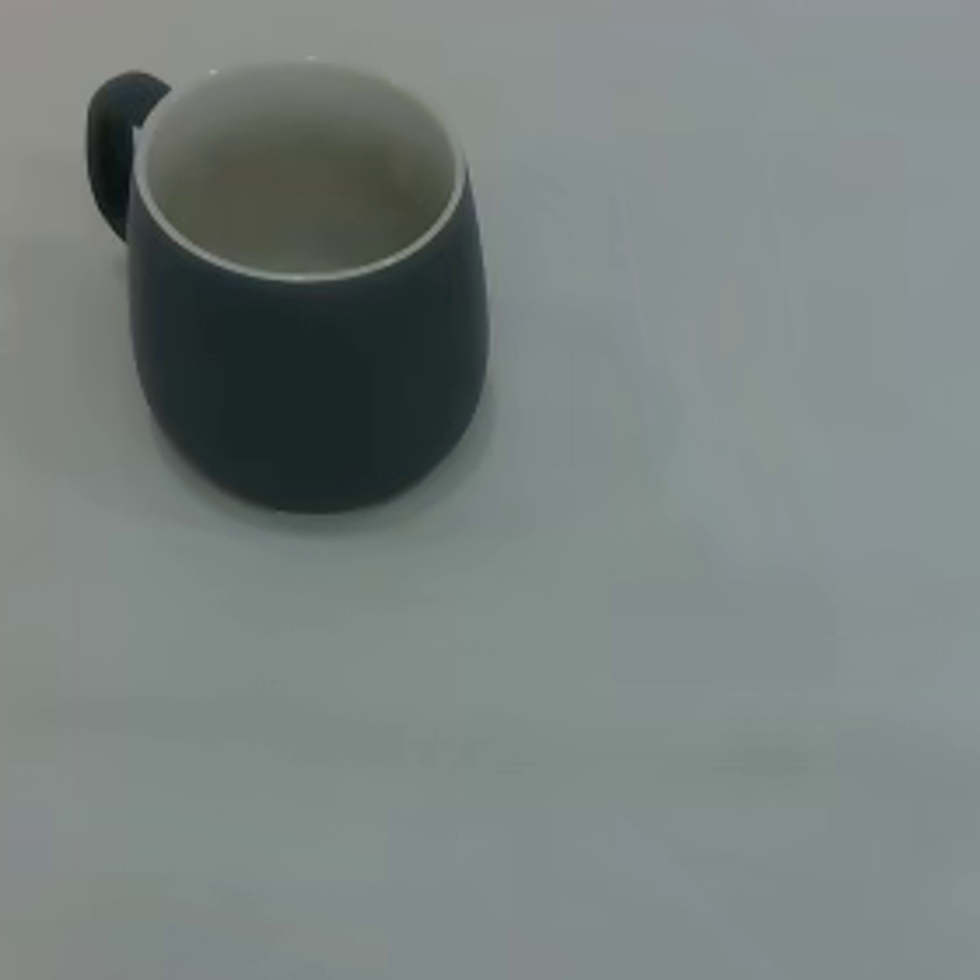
A gripper closing on the rounded dark blue-grey mug located at (x=309, y=299) needs an opening of about 9.1 cm.
The rounded dark blue-grey mug located at (x=309, y=299) has a depth from the camera of 51.0 cm.
